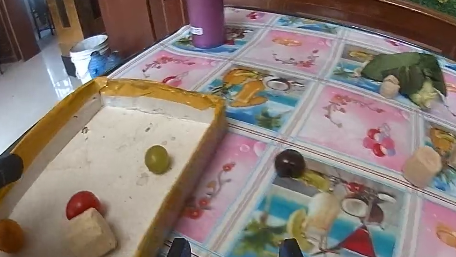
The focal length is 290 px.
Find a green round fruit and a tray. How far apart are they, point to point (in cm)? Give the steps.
Green round fruit: pixel (157, 157), depth ~ 26.0 cm
Tray: pixel (92, 140), depth ~ 30.7 cm
Gap across the image ~ 9.6 cm
Depth gap = 30.7 - 26.0 = 4.7 cm
Total distance = sqrt(gap across the image**2 + depth gap**2) = sqrt(9.6**2 + 4.7**2) = 10.7 cm
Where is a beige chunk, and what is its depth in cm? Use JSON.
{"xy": [92, 238], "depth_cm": 18.9}
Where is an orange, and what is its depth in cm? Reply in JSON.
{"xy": [9, 236], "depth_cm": 19.6}
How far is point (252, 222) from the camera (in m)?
0.230
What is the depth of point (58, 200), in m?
0.250
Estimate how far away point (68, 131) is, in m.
0.302
